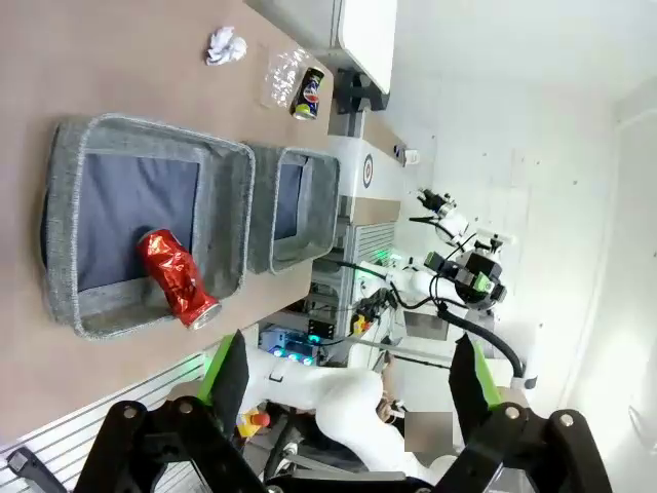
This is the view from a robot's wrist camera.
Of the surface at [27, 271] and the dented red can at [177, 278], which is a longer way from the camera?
dented red can at [177, 278]
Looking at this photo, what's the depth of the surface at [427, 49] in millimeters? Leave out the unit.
3052
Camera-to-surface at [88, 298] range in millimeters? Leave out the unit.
365
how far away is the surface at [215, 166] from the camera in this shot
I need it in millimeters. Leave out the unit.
534
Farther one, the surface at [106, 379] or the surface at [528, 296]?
surface at [528, 296]
